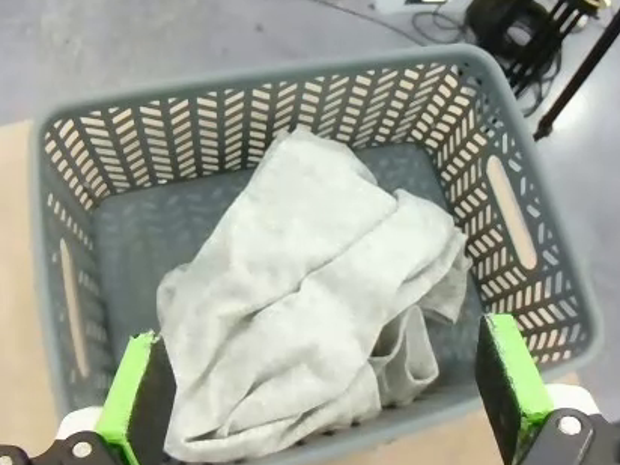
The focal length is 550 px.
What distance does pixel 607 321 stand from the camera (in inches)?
54.37

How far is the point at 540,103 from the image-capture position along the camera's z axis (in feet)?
5.247

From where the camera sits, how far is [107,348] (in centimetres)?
35.4

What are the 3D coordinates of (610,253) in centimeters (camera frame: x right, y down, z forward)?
(88.5, 7.3, 145.3)

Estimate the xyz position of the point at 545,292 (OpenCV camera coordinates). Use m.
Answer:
(0.155, 0.041, 0.337)

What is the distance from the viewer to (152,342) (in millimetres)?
134

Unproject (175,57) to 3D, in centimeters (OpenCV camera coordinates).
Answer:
(-38.5, -48.6, 145.9)

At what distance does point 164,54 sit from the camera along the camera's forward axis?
1.457 metres

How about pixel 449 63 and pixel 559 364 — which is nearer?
pixel 559 364

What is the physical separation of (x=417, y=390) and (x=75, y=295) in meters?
0.223

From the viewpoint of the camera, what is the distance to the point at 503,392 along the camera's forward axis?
0.370 feet

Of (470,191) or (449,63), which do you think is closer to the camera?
(449,63)

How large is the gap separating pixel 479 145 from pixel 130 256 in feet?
0.885

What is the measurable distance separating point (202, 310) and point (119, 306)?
115 millimetres

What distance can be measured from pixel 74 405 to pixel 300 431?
0.390 ft

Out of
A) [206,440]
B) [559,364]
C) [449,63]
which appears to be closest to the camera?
[206,440]

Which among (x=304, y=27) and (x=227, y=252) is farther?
(x=304, y=27)

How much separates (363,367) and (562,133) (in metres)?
1.540

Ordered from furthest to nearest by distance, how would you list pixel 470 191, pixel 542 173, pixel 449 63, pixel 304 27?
pixel 304 27 → pixel 470 191 → pixel 449 63 → pixel 542 173

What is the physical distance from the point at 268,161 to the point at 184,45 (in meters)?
1.284

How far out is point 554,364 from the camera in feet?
0.964

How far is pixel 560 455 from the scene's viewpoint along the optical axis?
8.4cm

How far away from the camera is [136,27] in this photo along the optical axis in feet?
4.833
